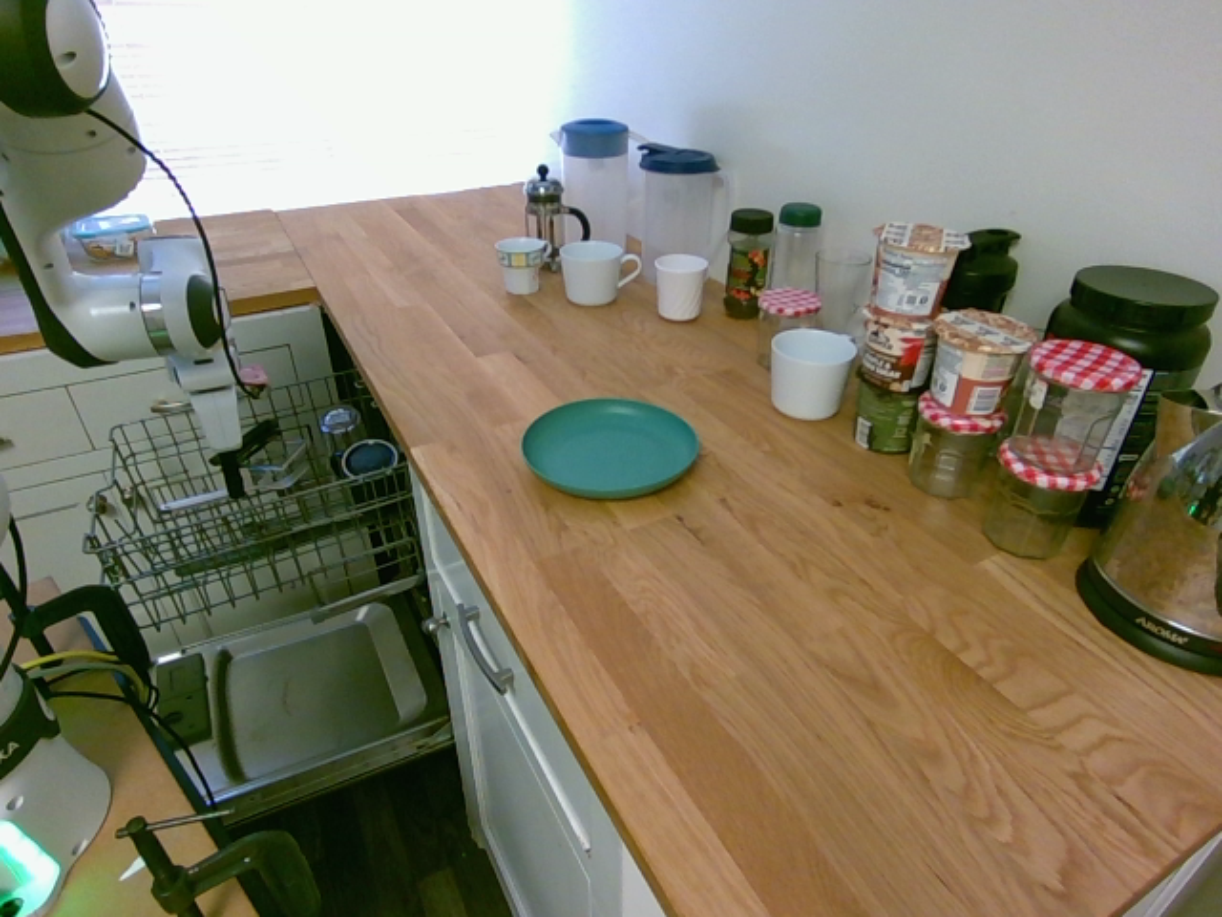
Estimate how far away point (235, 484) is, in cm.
103.4
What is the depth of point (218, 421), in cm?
91.5
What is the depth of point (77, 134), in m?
0.612
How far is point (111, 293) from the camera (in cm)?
80.8
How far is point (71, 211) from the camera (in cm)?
67.3
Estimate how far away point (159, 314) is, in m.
0.817
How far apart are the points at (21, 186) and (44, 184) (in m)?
0.025
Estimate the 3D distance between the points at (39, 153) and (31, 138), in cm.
1.5
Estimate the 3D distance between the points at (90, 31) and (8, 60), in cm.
5.7
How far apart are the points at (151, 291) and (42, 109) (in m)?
0.338
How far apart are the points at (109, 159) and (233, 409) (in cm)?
34.3
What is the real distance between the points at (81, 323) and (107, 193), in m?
0.198
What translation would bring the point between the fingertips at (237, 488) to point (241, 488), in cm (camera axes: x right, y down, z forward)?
0.9, 0.0, -0.7
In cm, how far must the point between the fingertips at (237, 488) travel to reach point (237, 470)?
3.5
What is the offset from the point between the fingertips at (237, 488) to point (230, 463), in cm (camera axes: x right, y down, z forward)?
0.6, -3.6, -3.3
